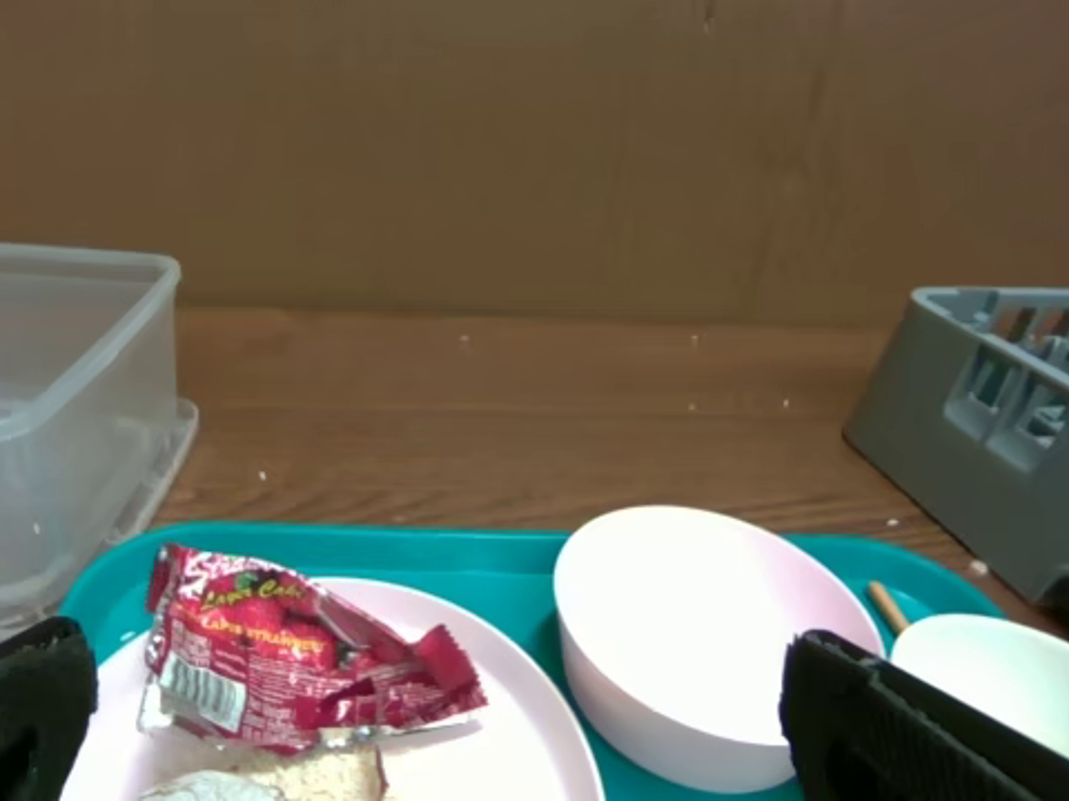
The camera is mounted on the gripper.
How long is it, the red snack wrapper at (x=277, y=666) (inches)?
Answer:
Physically, the red snack wrapper at (x=277, y=666) is about 4.6in in length.
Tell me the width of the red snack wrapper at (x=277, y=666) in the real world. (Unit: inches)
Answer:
The width across the red snack wrapper at (x=277, y=666) works out to 2.2in.
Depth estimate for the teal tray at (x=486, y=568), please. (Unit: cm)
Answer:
The range from the camera to the teal tray at (x=486, y=568) is 34.6cm.
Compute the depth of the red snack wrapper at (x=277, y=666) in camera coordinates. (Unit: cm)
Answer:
Measured from the camera, the red snack wrapper at (x=277, y=666) is 26.6cm away.
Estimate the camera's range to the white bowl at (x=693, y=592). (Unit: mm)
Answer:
The white bowl at (x=693, y=592) lies at roughly 321mm from the camera.
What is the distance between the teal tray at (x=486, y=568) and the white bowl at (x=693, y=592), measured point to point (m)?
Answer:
A straight line from the teal tray at (x=486, y=568) to the white bowl at (x=693, y=592) would be 0.094m long.
